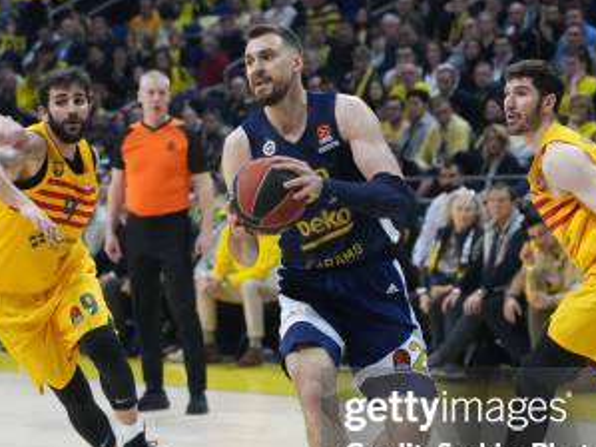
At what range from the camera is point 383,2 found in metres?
19.1

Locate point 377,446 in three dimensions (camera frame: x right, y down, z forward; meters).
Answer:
(0.30, 0.83, 6.49)

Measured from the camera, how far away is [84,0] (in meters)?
22.9

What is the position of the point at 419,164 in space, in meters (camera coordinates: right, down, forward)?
(1.00, -0.48, 14.55)

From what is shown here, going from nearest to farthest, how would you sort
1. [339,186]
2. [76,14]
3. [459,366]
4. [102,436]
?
1. [339,186]
2. [102,436]
3. [459,366]
4. [76,14]

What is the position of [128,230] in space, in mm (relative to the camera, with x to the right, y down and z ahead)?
(-1090, 44, 11224)

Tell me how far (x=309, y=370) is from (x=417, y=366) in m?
0.48

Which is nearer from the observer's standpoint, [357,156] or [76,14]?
[357,156]

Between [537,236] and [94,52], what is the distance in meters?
9.18

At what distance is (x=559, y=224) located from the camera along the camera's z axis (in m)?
7.07

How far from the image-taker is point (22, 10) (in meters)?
22.6

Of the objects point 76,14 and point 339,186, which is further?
point 76,14

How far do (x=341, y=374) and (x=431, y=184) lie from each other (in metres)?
1.87

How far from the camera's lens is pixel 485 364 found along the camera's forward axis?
1232 cm

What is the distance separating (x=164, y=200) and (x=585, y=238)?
4.46 m

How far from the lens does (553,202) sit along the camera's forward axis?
6941 mm

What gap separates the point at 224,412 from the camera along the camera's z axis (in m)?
11.3

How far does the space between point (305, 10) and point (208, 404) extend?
8.40 m

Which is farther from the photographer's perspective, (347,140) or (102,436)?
(102,436)

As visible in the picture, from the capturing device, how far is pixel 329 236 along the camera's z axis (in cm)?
622

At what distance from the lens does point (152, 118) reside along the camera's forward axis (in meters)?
11.1

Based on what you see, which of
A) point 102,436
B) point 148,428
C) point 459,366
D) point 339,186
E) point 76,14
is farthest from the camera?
point 76,14

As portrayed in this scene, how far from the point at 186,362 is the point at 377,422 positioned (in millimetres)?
4407
